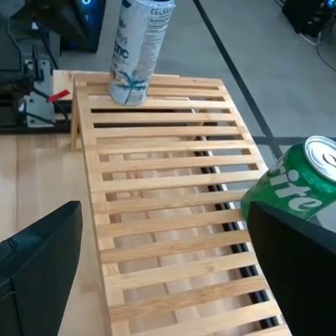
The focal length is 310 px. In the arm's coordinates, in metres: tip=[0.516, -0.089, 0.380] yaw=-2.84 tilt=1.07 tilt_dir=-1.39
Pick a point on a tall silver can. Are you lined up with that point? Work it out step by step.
Tall silver can: at (138, 42)
Going straight down, the gripper lands at: (107, 334)
Gap right in the picture: about -0.001 m
Gap up in the picture: about 0.279 m
Picture right, in the arm's axes = (cos(yaw), sin(yaw)) = (cos(-2.84), sin(-2.84)) = (-0.955, -0.297)
Picture up, in the arm's axes = (-sin(yaw), cos(yaw)) = (0.297, -0.955)
Move = gap right * picture right + gap up * picture up = -0.001 * (-0.955, -0.297) + 0.279 * (0.297, -0.955) = (0.084, -0.266) m
Target = tip + move = (0.516, -0.089) + (0.084, -0.266) = (0.600, -0.355) m
Distance to move = sqrt(0.084^2 + (-0.266)^2) = 0.279 m
Lined up (within 0.02 m)? 0.279 >= 0.02, so no
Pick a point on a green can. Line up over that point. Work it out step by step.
Green can: at (306, 187)
Going straight down, the gripper lands at: (107, 334)
Gap right in the picture: about 0.164 m
Gap up in the picture: about 0.109 m
Picture right, in the arm's axes = (cos(yaw), sin(yaw)) = (cos(-2.84), sin(-2.84)) = (-0.955, -0.297)
Picture up, in the arm's axes = (-sin(yaw), cos(yaw)) = (0.297, -0.955)
Move = gap right * picture right + gap up * picture up = 0.164 * (-0.955, -0.297) + 0.109 * (0.297, -0.955) = (-0.124, -0.153) m
Target = tip + move = (0.516, -0.089) + (-0.124, -0.153) = (0.392, -0.242) m
Distance to move = sqrt((-0.124)^2 + (-0.153)^2) = 0.197 m
Lined up already (within 0.02 m)? 0.197 >= 0.02, so no
